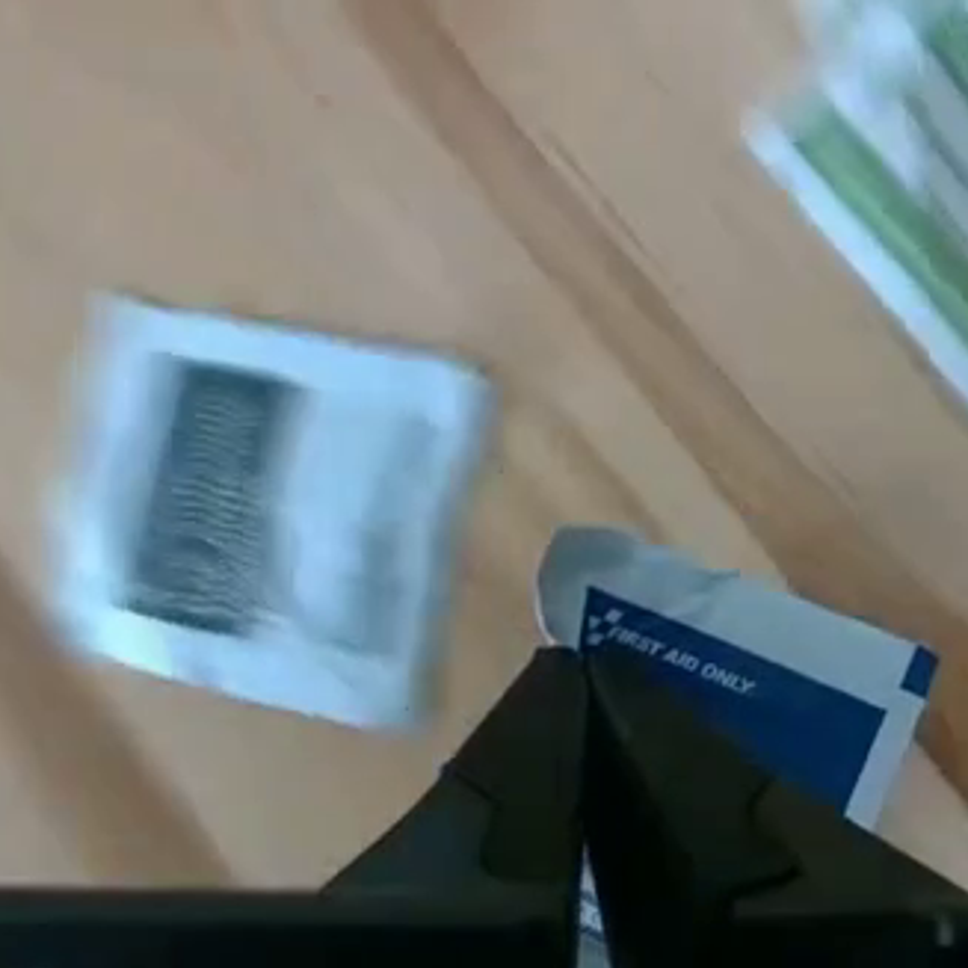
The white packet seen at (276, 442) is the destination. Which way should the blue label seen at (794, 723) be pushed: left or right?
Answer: Left
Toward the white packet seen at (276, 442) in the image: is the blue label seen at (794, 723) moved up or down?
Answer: Up
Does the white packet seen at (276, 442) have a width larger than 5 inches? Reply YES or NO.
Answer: NO
